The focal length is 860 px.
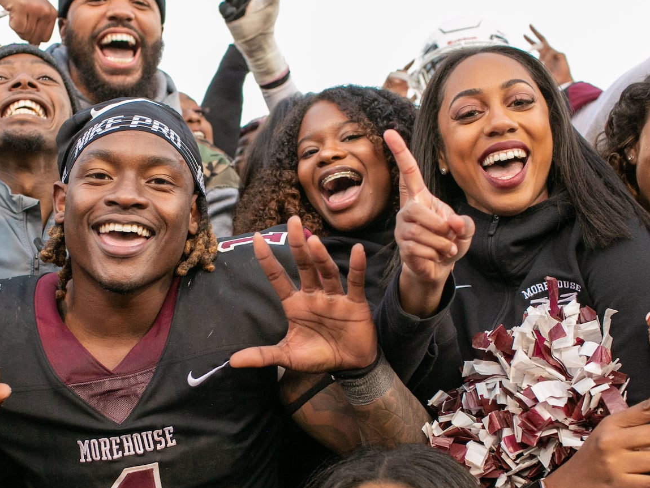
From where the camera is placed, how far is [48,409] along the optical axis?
9.00ft

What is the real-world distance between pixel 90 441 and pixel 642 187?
7.82ft

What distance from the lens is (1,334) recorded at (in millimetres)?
2858

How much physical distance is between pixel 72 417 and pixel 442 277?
1.26 meters

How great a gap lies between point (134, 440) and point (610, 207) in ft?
6.36

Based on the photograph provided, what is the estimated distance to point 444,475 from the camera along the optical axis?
8.64 ft

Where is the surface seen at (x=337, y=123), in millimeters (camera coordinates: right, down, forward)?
(57, -566, 4064)

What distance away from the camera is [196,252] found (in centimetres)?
313

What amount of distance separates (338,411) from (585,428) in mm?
796

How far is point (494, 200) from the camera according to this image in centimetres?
342

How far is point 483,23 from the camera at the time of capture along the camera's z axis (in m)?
6.24

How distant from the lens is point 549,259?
10.7 ft

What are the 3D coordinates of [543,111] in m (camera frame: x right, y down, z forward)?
(0.89, -0.54, 3.61)

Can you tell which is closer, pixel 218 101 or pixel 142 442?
pixel 142 442

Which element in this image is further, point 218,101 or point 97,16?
point 218,101

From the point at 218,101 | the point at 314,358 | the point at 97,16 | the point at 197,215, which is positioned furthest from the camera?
the point at 218,101

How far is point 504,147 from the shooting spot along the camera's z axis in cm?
345

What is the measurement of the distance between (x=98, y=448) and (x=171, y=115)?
1.32m

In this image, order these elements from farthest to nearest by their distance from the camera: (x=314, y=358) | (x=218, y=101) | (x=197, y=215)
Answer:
1. (x=218, y=101)
2. (x=197, y=215)
3. (x=314, y=358)

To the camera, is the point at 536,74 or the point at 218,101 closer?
the point at 536,74

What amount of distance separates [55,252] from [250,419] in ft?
3.27

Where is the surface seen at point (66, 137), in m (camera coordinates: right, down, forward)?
(-1.01, -0.41, 3.30)

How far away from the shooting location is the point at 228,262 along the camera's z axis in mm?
3144
